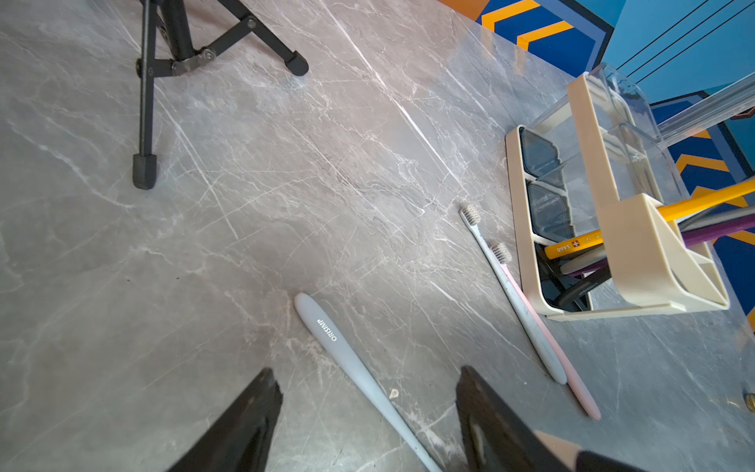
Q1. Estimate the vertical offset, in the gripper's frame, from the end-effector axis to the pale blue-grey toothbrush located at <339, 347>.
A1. It's 0.069 meters down in the gripper's frame.

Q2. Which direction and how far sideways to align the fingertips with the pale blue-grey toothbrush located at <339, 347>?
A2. Looks like 0.022 meters left.

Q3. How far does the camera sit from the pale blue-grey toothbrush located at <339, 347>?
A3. It's roughly 0.192 meters from the lens.

